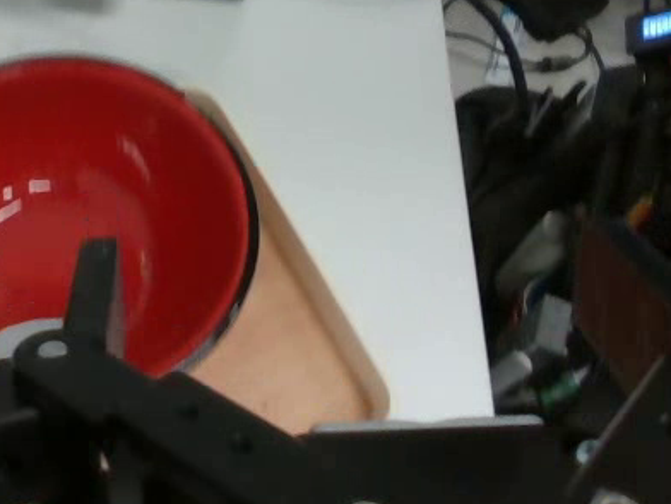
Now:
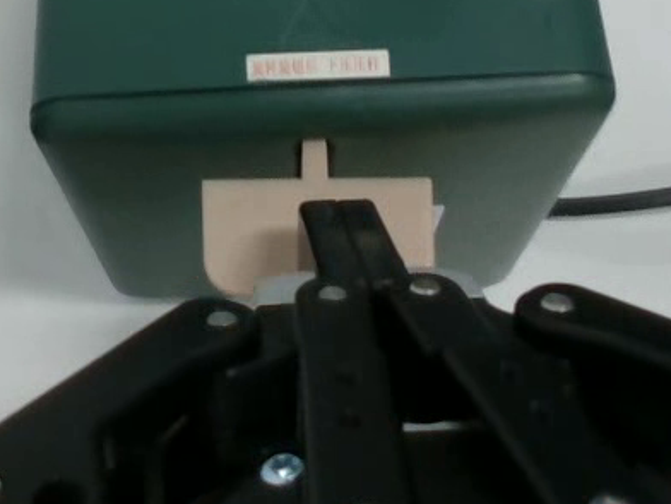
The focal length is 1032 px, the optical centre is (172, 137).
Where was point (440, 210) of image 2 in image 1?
out of view
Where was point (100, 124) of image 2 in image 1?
out of view
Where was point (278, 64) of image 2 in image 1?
out of view
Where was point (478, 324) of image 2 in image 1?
on the gripper
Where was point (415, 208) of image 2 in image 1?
out of view
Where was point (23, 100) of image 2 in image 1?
out of view
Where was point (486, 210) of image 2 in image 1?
out of view
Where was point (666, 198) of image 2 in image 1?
out of view
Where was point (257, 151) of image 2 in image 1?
out of view
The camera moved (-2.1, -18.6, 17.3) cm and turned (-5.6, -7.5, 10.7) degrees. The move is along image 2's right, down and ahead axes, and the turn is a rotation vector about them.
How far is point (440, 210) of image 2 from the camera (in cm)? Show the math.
Same point in image 1: out of view, so can't triangulate
Depth by eye ~ 26.7 cm
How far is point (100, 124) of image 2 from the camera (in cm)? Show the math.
Same point in image 1: out of view, so can't triangulate
Depth by eye ~ 22.5 cm
